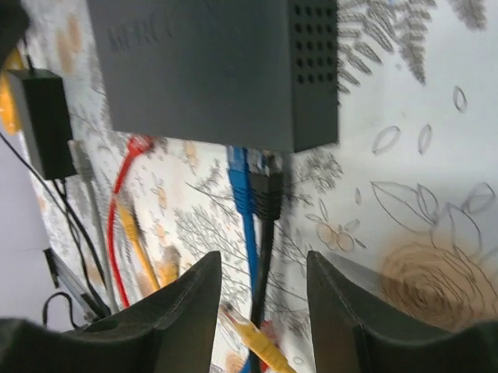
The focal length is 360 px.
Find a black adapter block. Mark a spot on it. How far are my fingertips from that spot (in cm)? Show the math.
Where the fingertips would meet: at (263, 259), depth ≈ 14.9 cm
Black adapter block: at (37, 90), depth ≈ 34.3 cm
Ahead = object depth − fingertip depth = 34.3 − 14.9 = 19.4 cm
Right of the fingertips ≈ -22.0 cm
Down from the fingertips ≈ -13.7 cm
Straight-line distance = √(ahead² + right² + down²) = √(19.4² + (-22.0)² + (-13.7)²) = 32.4 cm
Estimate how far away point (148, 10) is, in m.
0.158
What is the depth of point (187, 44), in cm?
14.5
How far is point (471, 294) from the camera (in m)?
0.115
